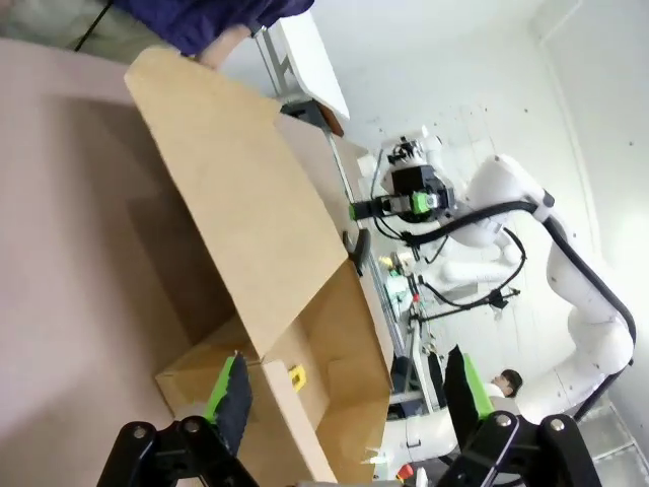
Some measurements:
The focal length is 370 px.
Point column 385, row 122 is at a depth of 10.2 ft.
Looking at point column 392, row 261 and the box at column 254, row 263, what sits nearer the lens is the box at column 254, row 263.
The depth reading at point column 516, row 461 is 0.3 ft.
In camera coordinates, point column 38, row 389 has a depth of 0.4 ft.
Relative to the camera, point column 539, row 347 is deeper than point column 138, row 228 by 9.7 ft.
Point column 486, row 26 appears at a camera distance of 8.3 ft.
